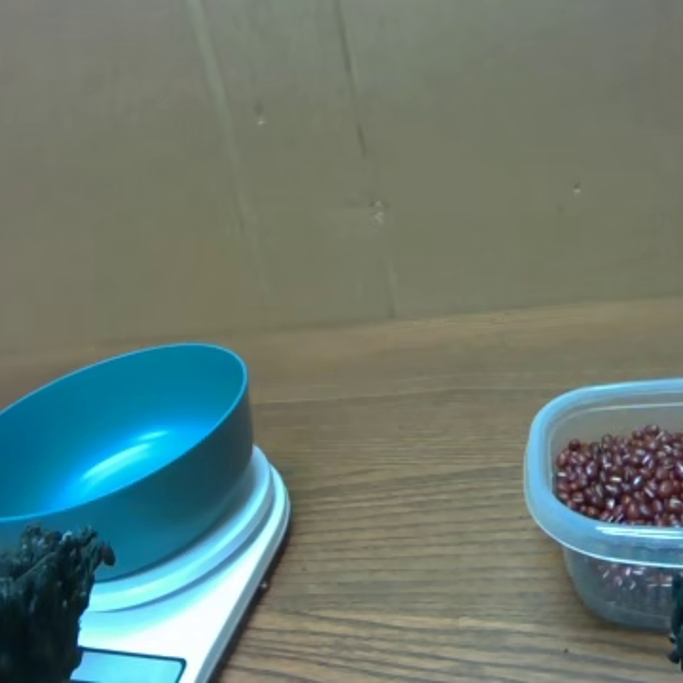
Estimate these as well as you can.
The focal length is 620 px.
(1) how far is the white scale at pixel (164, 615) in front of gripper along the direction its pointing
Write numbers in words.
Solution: Fifteen centimetres
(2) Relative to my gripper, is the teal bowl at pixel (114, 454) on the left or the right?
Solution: Left
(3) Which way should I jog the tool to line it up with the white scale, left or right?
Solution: Left
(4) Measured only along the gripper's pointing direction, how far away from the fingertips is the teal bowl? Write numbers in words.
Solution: Twenty-seven centimetres
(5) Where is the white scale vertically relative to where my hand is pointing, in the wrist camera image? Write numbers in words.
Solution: Down by eighteen centimetres
